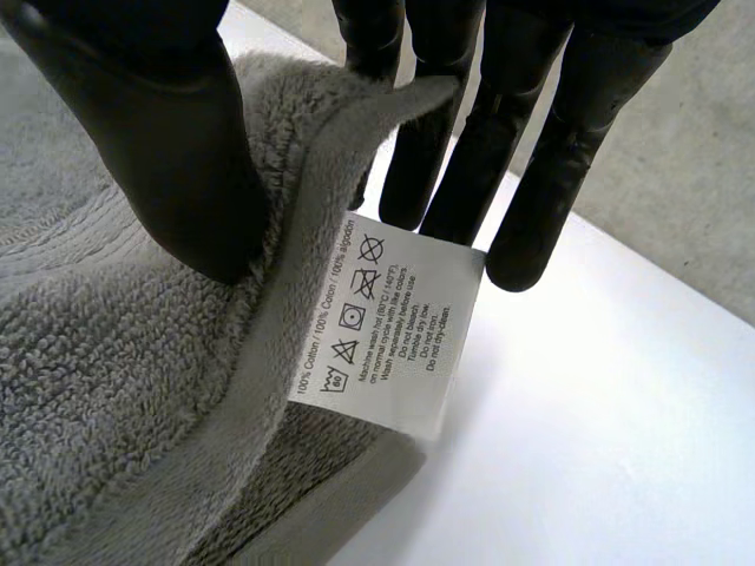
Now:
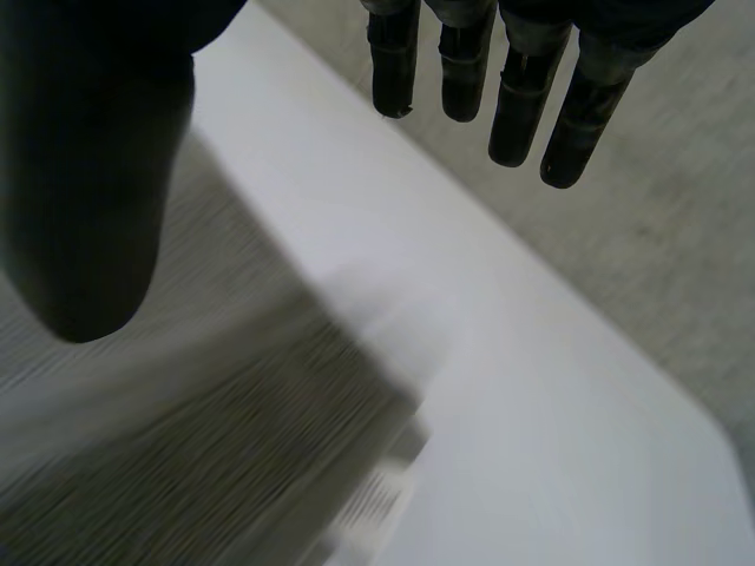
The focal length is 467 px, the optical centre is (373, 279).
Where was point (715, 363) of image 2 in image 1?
out of view
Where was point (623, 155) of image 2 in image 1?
[727, 120]
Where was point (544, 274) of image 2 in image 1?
[647, 269]
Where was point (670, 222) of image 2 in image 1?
out of view
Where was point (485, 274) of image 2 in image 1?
[585, 280]
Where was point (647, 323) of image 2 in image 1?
out of view
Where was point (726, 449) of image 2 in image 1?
out of view
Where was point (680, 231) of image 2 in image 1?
out of view
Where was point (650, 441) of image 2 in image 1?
out of view
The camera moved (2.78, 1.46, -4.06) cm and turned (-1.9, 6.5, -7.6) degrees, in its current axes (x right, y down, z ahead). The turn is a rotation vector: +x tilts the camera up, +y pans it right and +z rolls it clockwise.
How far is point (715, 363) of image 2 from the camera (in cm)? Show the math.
In image 1: out of view, so can't triangulate
Depth by eye ~ 53.6 cm
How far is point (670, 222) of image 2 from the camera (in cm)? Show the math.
In image 1: out of view, so can't triangulate
Depth by eye ~ 51.6 cm
